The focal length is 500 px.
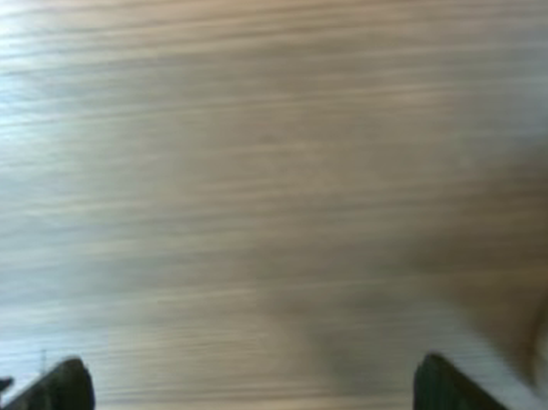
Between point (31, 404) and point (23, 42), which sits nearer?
point (31, 404)

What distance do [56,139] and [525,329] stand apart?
0.542ft

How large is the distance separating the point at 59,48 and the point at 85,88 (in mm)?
13

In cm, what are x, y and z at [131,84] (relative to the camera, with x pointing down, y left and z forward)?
(-3.6, 4.2, 14.7)

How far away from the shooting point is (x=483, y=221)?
0.532 feet

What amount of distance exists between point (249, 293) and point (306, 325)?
0.073 feet

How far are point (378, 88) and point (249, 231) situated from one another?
2.32 inches

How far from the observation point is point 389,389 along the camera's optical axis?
0.175 meters

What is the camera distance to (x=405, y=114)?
0.153 metres

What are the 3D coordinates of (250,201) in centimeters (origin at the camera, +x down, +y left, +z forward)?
(-0.1, 0.7, 15.7)

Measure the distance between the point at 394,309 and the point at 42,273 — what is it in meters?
0.116

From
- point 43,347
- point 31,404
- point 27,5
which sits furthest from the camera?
point 43,347

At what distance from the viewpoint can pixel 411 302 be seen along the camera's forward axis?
167mm

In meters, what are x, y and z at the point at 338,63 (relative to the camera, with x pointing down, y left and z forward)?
(-0.042, -0.019, 0.149)

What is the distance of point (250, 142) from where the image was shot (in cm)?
15.3

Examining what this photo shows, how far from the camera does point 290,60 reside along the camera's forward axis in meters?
0.148

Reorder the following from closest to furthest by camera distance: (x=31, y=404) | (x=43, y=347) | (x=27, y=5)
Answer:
(x=31, y=404)
(x=27, y=5)
(x=43, y=347)

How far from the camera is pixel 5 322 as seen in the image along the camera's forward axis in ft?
0.533

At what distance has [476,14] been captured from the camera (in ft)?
0.484

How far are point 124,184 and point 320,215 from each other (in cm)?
6.2

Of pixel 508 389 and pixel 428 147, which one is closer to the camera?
pixel 428 147

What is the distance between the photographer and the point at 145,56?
145 millimetres
